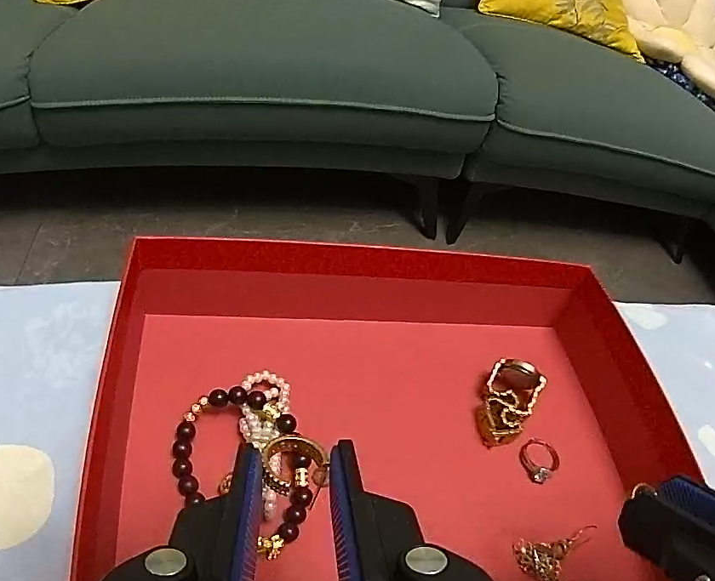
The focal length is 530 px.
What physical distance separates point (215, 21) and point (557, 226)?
85.9 centimetres

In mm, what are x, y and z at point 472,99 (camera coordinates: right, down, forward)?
(182, -295, 766)

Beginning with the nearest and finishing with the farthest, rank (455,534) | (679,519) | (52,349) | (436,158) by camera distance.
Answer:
(679,519) → (455,534) → (52,349) → (436,158)

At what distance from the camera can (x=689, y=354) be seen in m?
0.317

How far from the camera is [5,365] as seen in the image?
209 mm

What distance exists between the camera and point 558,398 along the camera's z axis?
26.3 cm

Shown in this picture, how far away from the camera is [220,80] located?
662mm

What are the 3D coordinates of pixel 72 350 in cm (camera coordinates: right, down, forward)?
(-13.5, 2.7, 22.5)

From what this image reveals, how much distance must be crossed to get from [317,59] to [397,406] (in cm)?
59.7

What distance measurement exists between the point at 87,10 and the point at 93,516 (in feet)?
2.815

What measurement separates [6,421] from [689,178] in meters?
1.130

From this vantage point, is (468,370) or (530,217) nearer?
(468,370)

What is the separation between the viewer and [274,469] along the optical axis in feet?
0.646

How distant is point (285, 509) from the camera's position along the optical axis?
7.50 inches

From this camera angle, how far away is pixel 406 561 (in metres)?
0.074

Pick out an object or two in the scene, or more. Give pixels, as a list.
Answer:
- bead bracelet [203,441]

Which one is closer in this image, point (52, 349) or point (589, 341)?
point (52, 349)

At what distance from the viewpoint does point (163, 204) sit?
957 mm
